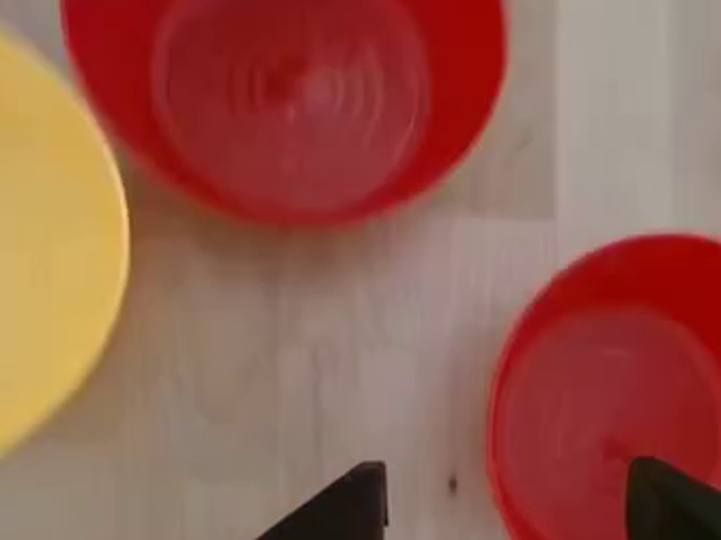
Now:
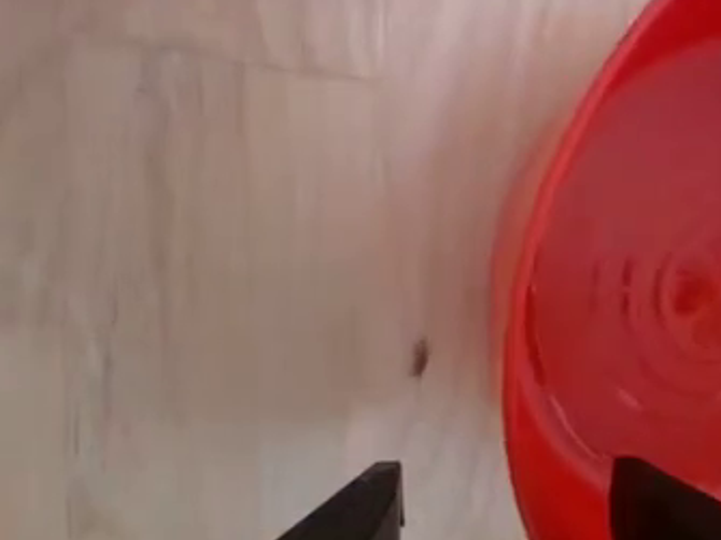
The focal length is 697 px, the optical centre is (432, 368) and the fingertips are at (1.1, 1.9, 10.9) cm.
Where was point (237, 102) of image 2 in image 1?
[353, 363]
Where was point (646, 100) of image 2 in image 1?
[556, 344]
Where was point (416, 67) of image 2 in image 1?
[436, 339]
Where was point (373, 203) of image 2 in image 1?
[420, 408]
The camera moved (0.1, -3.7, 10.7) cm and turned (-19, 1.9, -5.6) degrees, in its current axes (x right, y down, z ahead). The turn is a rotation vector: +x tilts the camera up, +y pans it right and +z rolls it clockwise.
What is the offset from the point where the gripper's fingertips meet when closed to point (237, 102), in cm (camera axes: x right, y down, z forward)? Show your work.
In image 1: (353, 363)
Lens distortion: small
Corrected for the turn = (353, 363) rotated by (19, -1.9, 5.6) degrees = (336, 112)
Disparity in x = 336 - 237 = 99 px
Pixels from centre = 336 - 432 = -96 px
Depth = (focal length * move right - pixels from centre * move ahead) / disparity = (697 * 0.1 - (-96) * 10.7) / 99 = (69.7 - (-1027.2)) / 99 = 1096.9 / 99 = 11.1 cm
Right of the camera = (x - centre x) * depth / focal length = (237 - 432) * 11.1 / 697 = -3.1 cm
Down from the camera = (y - centre y) * depth / focal length = (102 - 368) * 11.1 / 697 = -4.2 cm
From the fingertips = (right, down, depth) - fingertips = (-3.1, -4.2, 11.1) - (1.1, 1.9, 10.9) = (-4.2, -6.1, 0.2) cm
Would the fingertips close on that exact spot? no
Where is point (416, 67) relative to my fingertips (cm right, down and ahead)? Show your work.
In image 1: (436, 339)
Lens distortion: small
Corrected for the turn = (436, 339) rotated by (19, -1.9, 5.6) degrees = (427, 95)
Disparity in y = 95 - 67 = 28 px
Pixels from centre = 95 - 368 = -273 px
Depth = (focal length * move down - pixels from centre * move ahead) / disparity = (697 * (-3.7) - (-273) * 10.7) / 28 = (-2578.9 - (-2921.1)) / 28 = 342.2 / 28 = 12.2 cm
Right of the camera = (x - centre x) * depth / focal length = (416 - 432) * 12.2 / 697 = -0.3 cm
Down from the camera = (y - centre y) * depth / focal length = (67 - 368) * 12.2 / 697 = -5.3 cm
From the fingertips = (right, down, depth) - fingertips = (-0.3, -5.3, 12.2) - (1.1, 1.9, 10.9) = (-1.4, -7.2, 1.3) cm
Would the fingertips close on that exact spot? no
